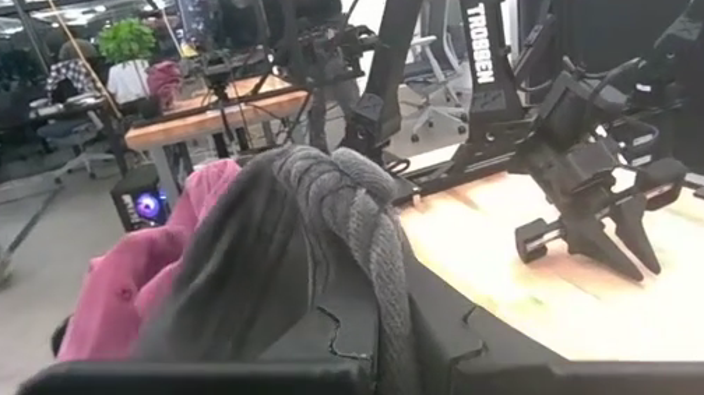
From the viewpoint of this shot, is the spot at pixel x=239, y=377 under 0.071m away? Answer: Yes.
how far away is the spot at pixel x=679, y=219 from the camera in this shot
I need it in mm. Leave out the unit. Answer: 555
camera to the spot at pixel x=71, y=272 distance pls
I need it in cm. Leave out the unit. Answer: 261.5
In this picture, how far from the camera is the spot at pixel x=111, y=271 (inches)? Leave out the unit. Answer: 10.7
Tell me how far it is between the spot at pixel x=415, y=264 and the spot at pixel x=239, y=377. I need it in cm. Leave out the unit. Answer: 6.5
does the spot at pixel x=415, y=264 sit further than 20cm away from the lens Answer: No.
